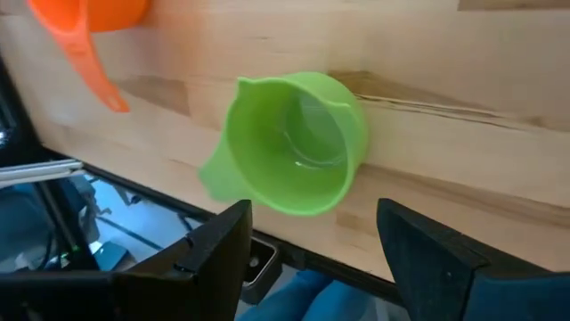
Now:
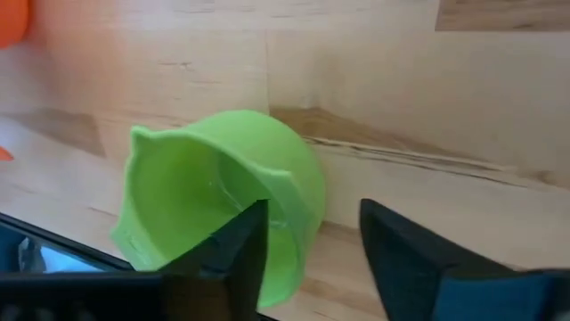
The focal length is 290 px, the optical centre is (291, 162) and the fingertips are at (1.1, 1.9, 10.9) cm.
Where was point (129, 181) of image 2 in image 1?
[227, 120]
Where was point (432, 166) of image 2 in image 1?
[451, 115]
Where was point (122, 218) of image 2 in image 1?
[215, 153]
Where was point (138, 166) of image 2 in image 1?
[235, 108]
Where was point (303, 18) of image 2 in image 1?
[361, 3]
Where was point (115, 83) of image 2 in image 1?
[206, 54]
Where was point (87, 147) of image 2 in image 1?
[176, 108]
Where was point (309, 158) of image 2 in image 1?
[359, 108]
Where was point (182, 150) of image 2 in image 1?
[264, 99]
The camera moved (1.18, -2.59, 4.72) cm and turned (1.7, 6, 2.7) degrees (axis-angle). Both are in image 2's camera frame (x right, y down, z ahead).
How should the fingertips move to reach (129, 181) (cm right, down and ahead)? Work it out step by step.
In image 1: (227, 120)
Lens distortion: small
Without the rotation = (227, 120) rotated by (-1.7, -6, -2.7) degrees = (193, 132)
Disparity in x = 193 − 129 = 64 px
Pixels from centre = 193 − 291 = -98 px
Depth = (focal length × move right − pixels from centre × move ahead) ÷ disparity = (290 × 1.18 − (-98) × 4.72) ÷ 64 = (342.2 − (-462.56)) ÷ 64 = 804.76 ÷ 64 = 12.6 cm
Right of the camera = (x − centre x) × depth ÷ focal length = (129 − 291) × 12.6 ÷ 290 = -7.0 cm
Down from the camera = (y − centre y) × depth ÷ focal length = (181 − 162) × 12.6 ÷ 290 = 0.8 cm
From the fingertips = (right, down, depth) − fingertips = (-7.0, 0.8, 12.6) − (1.1, 1.9, 10.9) = (-8.1, -1.1, 1.7) cm
Would closing now pinch that exact spot? no
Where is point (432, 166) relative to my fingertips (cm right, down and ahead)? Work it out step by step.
In image 1: (451, 115)
Lens distortion: small
Without the rotation = (451, 115) rotated by (-1.7, -6, -2.7) degrees = (411, 119)
Disparity in y = 119 − 166 = -47 px
Pixels from centre = 119 − 162 = -43 px
Depth = (focal length × move down − pixels from centre × move ahead) ÷ disparity = (290 × (-2.59) − (-43) × 4.72) ÷ (-47) = (-751.1 − (-202.96)) ÷ (-47) = -548.14 ÷ (-47) = 11.7 cm
Right of the camera = (x − centre x) × depth ÷ focal length = (432 − 291) × 11.7 ÷ 290 = 5.7 cm
Down from the camera = (y − centre y) × depth ÷ focal length = (166 − 162) × 11.7 ÷ 290 = 0.2 cm
From the fingertips = (right, down, depth) − fingertips = (5.7, 0.2, 11.7) − (1.1, 1.9, 10.9) = (4.6, -1.7, 0.8) cm
Would closing now pinch that exact spot? maybe
